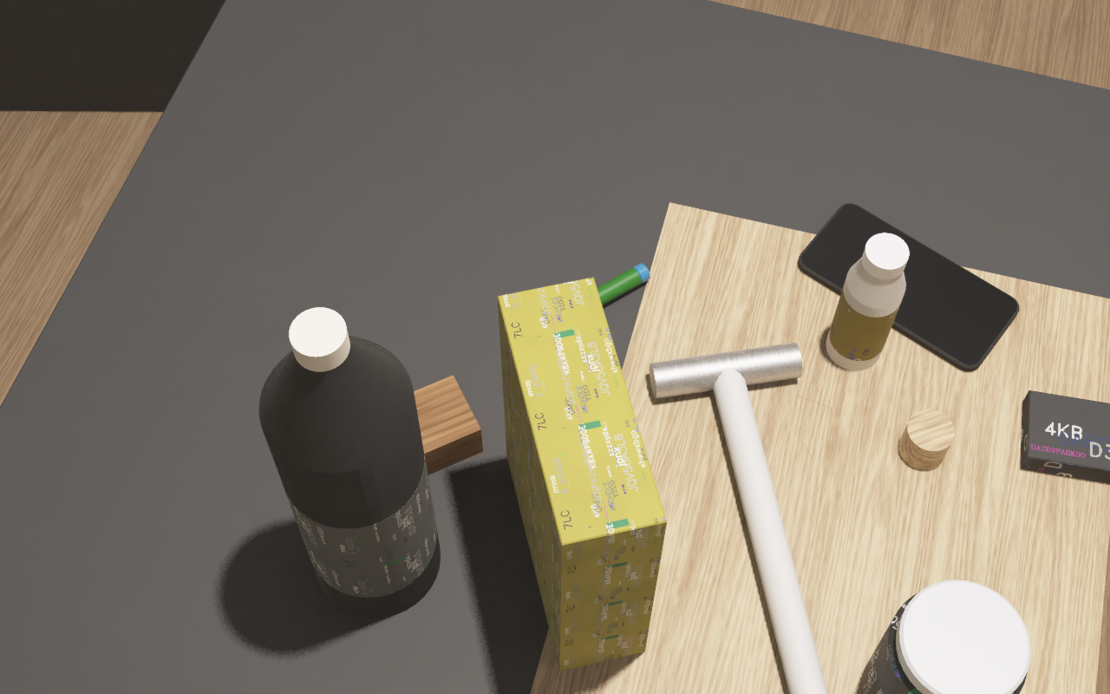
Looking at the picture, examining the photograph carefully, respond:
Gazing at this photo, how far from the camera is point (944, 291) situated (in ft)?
3.741

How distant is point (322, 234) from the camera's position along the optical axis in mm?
1178

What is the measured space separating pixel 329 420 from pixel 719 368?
37.7 cm

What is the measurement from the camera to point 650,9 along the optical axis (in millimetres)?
1299

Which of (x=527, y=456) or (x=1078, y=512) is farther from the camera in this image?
(x=1078, y=512)

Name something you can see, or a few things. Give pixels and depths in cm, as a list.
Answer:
- bottle [353, 466]: 81.6 cm
- hammer [755, 486]: 103.8 cm

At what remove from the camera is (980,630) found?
888 millimetres

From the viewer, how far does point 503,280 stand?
1156 millimetres

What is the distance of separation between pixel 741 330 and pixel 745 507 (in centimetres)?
15.6

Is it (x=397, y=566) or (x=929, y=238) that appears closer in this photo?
(x=397, y=566)

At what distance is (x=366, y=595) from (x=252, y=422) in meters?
0.186

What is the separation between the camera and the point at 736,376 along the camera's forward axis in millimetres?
1083

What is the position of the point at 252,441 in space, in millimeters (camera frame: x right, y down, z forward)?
(-222, 69, 1085)

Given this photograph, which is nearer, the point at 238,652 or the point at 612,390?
the point at 612,390

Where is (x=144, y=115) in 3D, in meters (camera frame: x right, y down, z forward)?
(-0.627, -0.353, 2.255)

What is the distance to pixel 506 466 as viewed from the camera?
107.6cm

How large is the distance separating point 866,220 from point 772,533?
0.961 ft

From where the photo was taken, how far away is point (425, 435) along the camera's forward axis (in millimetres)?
1048
